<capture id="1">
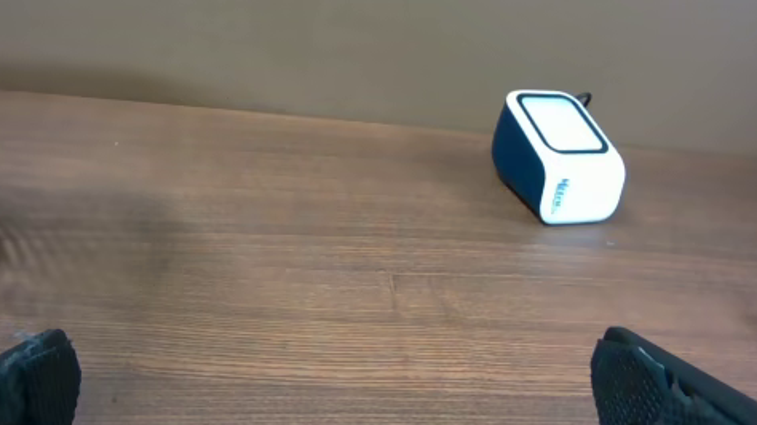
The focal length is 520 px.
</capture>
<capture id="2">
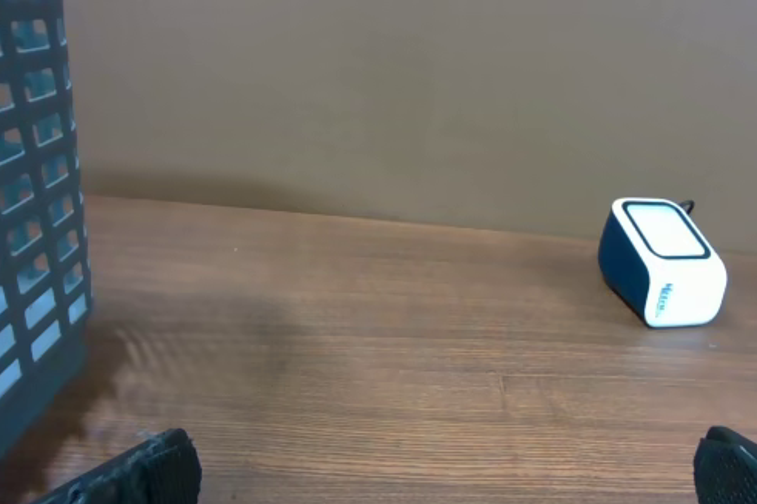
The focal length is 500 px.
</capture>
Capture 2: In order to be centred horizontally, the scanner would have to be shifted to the left.
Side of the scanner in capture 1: right.
